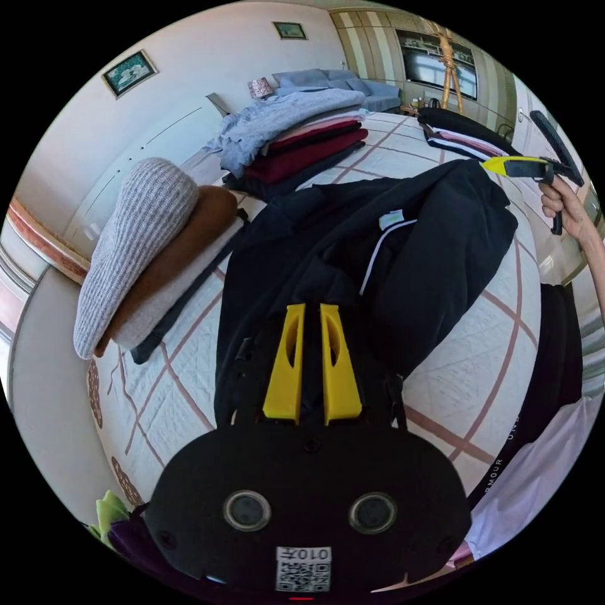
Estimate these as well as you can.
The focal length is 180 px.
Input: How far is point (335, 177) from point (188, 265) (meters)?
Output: 0.346 meters.
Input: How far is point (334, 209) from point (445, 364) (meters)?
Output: 0.268 meters.
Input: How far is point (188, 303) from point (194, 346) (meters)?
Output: 0.089 meters.
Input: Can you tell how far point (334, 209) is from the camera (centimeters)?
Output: 25.9 centimeters.
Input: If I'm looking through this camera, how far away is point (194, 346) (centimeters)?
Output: 25.2 centimeters.
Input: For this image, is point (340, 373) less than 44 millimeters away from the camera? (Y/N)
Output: N.
